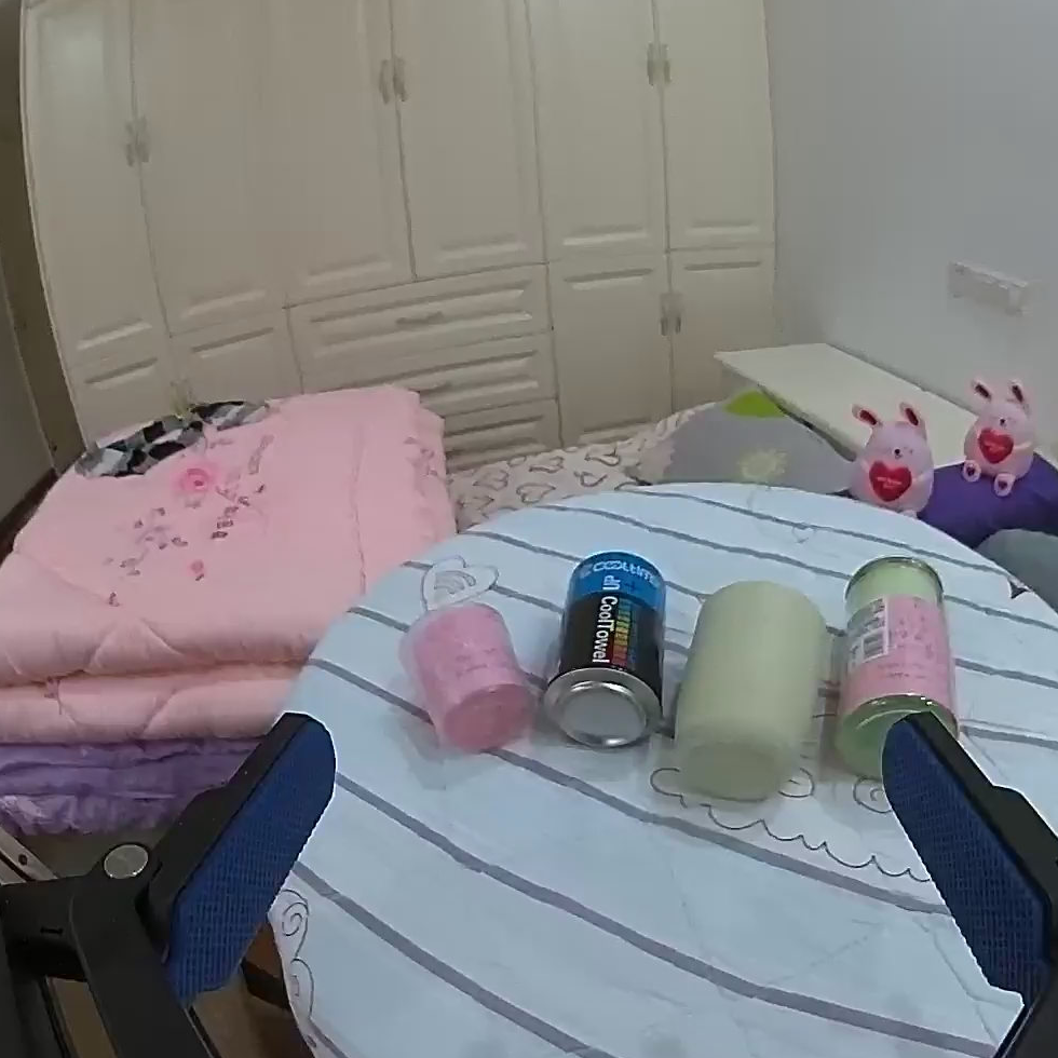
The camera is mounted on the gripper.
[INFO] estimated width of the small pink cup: 2.2 inches.
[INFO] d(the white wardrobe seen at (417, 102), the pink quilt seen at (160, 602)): 59.9 inches.
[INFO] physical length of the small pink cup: 3.4 inches.
